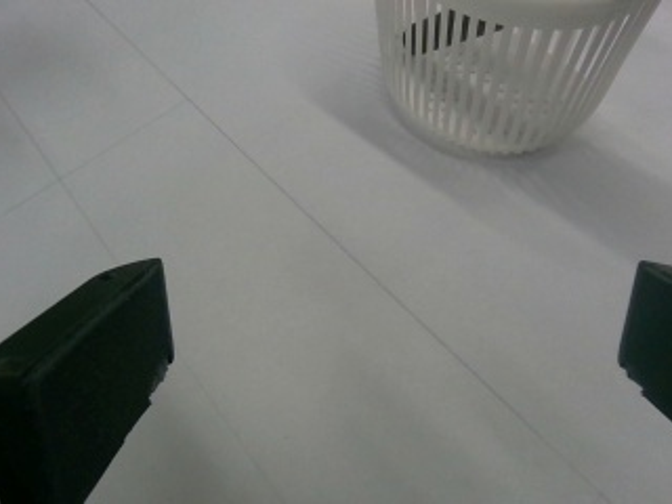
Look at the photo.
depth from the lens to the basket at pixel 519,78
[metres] 0.195m.
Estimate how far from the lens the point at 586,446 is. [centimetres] 17.4cm.
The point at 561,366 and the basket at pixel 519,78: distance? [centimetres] 12.5cm.
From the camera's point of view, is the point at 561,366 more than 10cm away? Yes.
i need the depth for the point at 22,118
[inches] 12.2in.
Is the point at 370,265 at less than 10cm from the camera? No.
